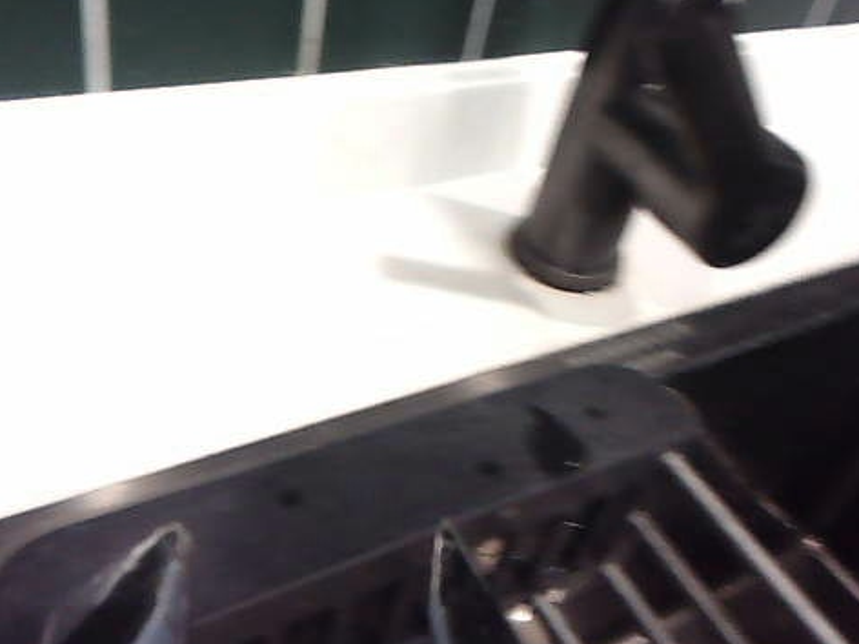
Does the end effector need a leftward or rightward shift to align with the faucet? Right
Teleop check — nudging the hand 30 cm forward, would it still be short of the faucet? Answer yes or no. No
